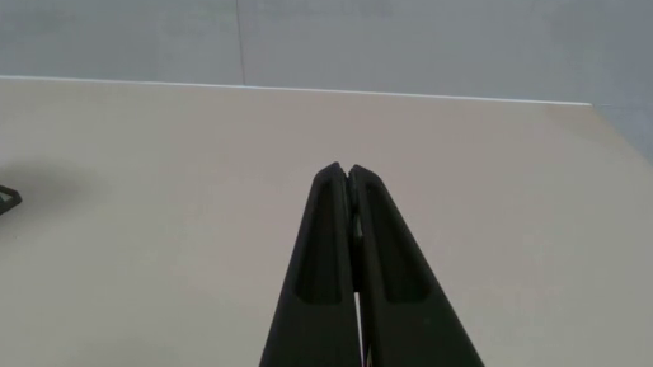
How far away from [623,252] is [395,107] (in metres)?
0.320

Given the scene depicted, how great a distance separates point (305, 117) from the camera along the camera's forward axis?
1.858 ft

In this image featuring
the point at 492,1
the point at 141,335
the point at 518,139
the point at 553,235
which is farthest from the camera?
the point at 492,1

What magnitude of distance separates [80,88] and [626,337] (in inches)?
29.35

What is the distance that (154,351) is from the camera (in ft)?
1.020

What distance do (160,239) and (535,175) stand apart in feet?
1.346

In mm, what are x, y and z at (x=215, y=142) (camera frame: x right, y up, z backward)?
(-141, 51, -520)

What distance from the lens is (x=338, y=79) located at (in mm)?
754

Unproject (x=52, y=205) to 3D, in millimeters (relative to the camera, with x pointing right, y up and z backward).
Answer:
(-292, -23, -432)

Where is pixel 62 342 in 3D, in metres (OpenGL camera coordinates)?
(-0.206, -0.124, -0.315)

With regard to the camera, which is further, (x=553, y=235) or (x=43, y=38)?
(x=43, y=38)

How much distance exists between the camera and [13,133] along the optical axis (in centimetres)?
53.8

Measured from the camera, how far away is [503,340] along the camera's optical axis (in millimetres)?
320

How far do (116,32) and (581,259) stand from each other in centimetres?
79.7

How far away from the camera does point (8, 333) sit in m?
0.320

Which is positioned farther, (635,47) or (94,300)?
(635,47)

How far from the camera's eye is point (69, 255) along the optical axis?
379 mm

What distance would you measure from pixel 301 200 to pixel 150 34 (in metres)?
0.514

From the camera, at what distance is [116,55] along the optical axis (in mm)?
772

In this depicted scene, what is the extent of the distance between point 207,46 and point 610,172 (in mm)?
651

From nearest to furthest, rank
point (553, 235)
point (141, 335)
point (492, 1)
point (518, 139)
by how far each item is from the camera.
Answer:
1. point (141, 335)
2. point (553, 235)
3. point (518, 139)
4. point (492, 1)

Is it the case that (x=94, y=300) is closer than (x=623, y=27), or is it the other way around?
(x=94, y=300)

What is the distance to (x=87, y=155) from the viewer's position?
0.499 m
